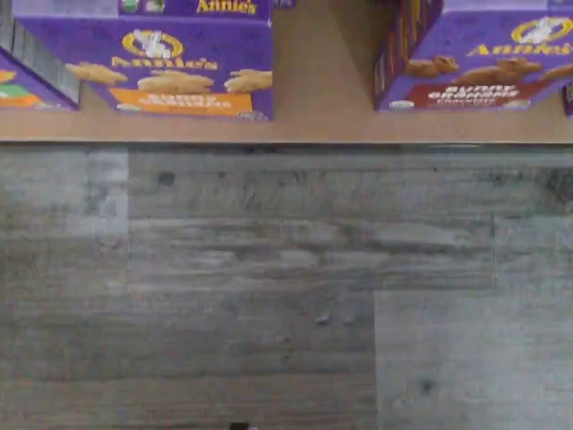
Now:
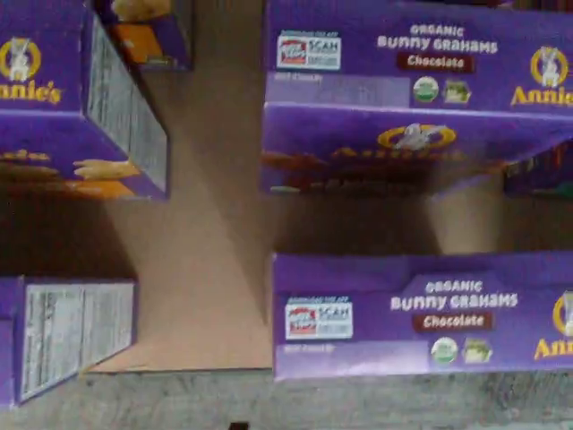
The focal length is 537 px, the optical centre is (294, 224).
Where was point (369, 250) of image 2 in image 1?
hidden
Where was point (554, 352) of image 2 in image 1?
out of view
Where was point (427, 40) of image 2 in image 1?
out of view
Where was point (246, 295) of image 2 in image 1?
[358, 84]
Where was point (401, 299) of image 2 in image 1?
out of view
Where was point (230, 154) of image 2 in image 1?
out of view
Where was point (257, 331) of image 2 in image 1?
[367, 113]
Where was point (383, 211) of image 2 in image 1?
hidden
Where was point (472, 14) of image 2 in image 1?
out of view
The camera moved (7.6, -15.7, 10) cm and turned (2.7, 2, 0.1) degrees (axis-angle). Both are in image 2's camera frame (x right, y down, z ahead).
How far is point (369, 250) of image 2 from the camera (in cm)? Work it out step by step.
Same point in image 1: hidden, so can't triangulate
Depth by eye ≈ 41.0 cm
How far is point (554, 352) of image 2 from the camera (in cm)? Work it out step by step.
Same point in image 1: out of view, so can't triangulate
Depth by eye ≈ 20.5 cm
